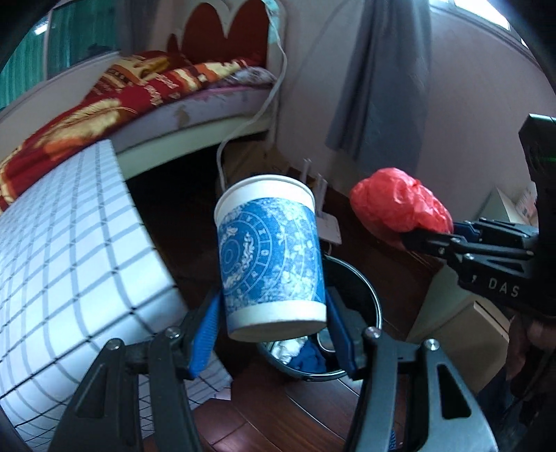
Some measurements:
**Question:** How far away does the spot at pixel x=154, y=396 sit from the point where this was shot?
**Answer:** Around 43 millimeters.

**Question:** I'd like the distance from the camera to the spot at pixel x=171, y=361.
**Answer:** Around 58 millimeters.

**Question:** Distance of the spot at pixel x=306, y=209 from the lens?
**Answer:** Around 125 millimeters.

**Question:** How much extra depth does the spot at pixel x=205, y=208 have over the spot at pixel x=367, y=137?
**Answer:** Around 385 millimeters.

**Question:** Estimate the true distance between the spot at pixel x=367, y=137 and the spot at pixel x=205, y=208.
**Answer:** Around 690 millimeters.

**Question:** What is the distance between the spot at pixel x=246, y=329 and the spot at pixel x=154, y=396, measured point to point?
**Answer:** Around 55 millimeters.

